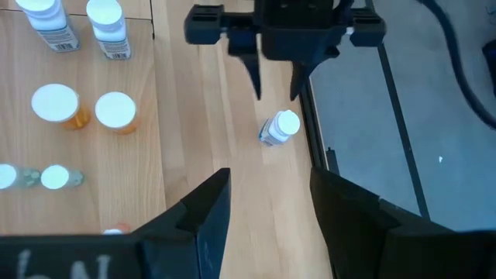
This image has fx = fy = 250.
For the white bottle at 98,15 versus the white cap at 56,99 in the camera frame, the vertical direction is up.
Sideways direction for the white cap at 56,99 to reach alignment with the gripper, in image terms: right.
For the white bottle to line up with the gripper, a person would need to move it in this view to the right.
